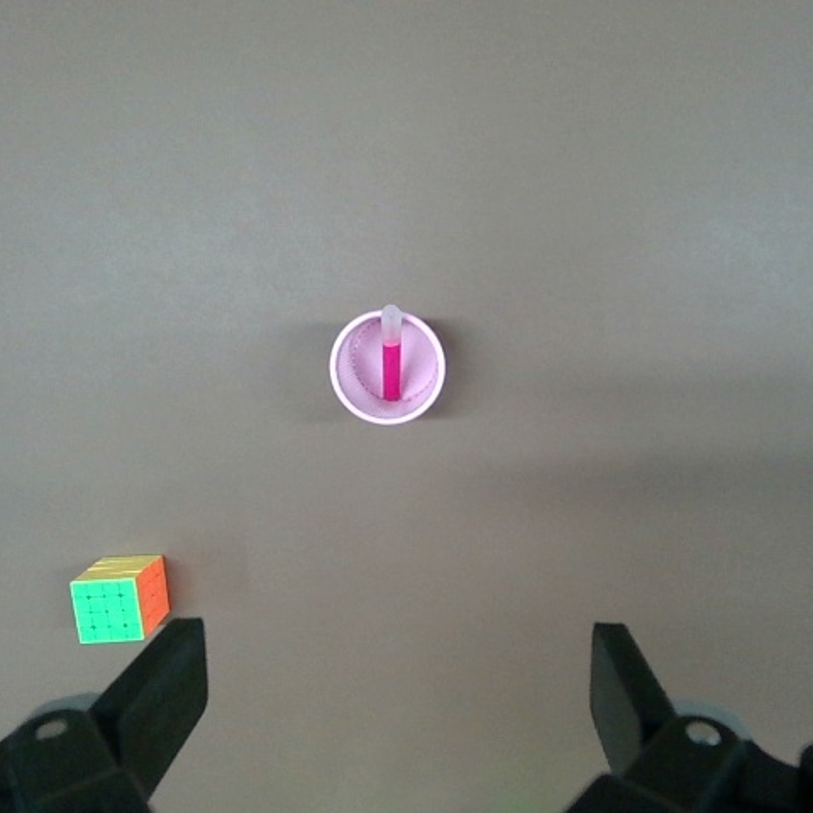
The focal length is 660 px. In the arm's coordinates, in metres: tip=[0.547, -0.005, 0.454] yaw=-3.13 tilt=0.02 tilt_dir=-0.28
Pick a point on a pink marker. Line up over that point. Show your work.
Pink marker: at (392, 356)
Where the gripper would land: (440, 440)
Gap right in the image ≈ -0.037 m
Gap up in the image ≈ 0.078 m
Image right, in the arm's axes = (cos(yaw), sin(yaw)) = (cos(-3.13), sin(-3.13)) = (-1.000, -0.012)
Image up, in the arm's axes = (-sin(yaw), cos(yaw)) = (0.012, -1.000)
Move = gap right * image right + gap up * image up = -0.037 * (-1.000, -0.012) + 0.078 * (0.012, -1.000) = (0.038, -0.078) m
Target = tip + move = (0.547, -0.005) + (0.038, -0.078) = (0.585, -0.083) m
Length of the move = sqrt(0.038^2 + (-0.078)^2) = 0.087 m
Lined up before moving (within 0.02 m)? 0.087 >= 0.02, so no
